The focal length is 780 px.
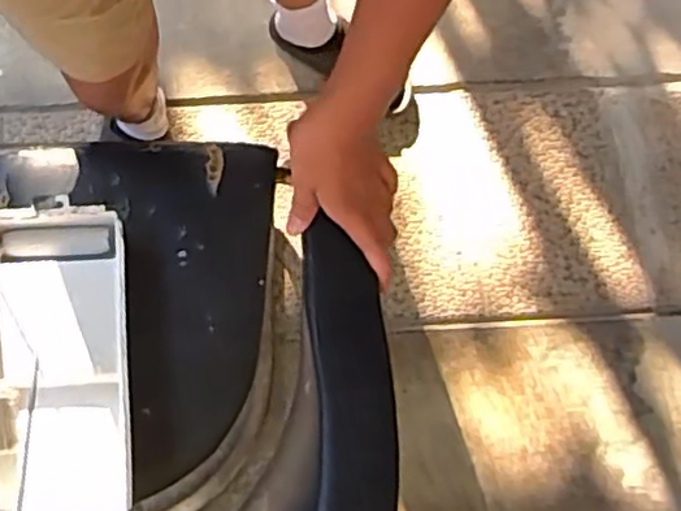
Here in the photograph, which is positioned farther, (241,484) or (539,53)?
(539,53)

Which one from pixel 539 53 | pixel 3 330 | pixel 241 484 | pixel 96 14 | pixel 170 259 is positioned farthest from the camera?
pixel 539 53

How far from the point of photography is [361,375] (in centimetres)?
60.9

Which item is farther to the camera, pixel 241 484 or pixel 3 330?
pixel 241 484

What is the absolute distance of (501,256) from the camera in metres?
1.444

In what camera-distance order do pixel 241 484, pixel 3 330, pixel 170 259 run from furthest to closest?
pixel 241 484 > pixel 170 259 > pixel 3 330

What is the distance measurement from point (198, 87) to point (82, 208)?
61.0cm

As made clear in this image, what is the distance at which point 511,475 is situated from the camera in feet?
4.496

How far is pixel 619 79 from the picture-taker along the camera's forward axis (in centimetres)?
155.7

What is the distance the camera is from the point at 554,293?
1.442 meters

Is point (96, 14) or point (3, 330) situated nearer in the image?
point (96, 14)

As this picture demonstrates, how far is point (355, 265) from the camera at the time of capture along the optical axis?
25.03 inches

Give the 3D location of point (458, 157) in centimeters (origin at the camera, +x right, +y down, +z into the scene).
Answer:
(19.9, -18.2, 147.8)

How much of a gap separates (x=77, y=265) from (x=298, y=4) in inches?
26.50

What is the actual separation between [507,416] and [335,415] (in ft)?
2.800

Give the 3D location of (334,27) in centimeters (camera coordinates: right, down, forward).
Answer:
(-1.9, -39.6, 134.9)

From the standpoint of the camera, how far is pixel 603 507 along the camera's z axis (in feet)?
4.589

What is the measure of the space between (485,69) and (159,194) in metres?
0.820

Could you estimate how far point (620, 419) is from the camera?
4.707 feet

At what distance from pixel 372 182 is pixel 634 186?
39.21 inches

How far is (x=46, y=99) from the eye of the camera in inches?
52.57

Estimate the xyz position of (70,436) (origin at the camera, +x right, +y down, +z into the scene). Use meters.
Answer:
(-0.290, 0.192, 0.800)

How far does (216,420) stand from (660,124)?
3.533 ft
